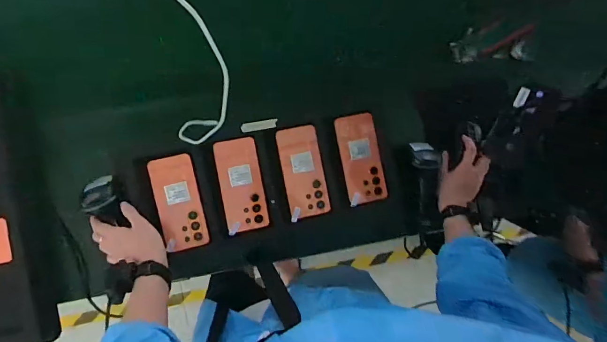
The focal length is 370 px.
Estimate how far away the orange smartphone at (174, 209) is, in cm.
66.8
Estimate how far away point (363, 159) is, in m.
0.700
